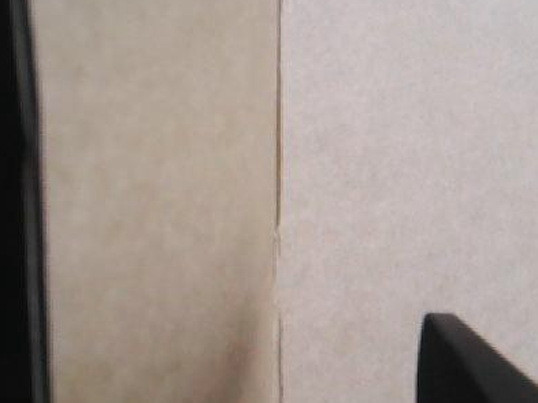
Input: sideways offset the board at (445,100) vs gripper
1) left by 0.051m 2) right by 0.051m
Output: 2) right by 0.051m
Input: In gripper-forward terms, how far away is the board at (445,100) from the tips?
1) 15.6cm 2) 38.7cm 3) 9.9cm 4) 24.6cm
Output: 3) 9.9cm
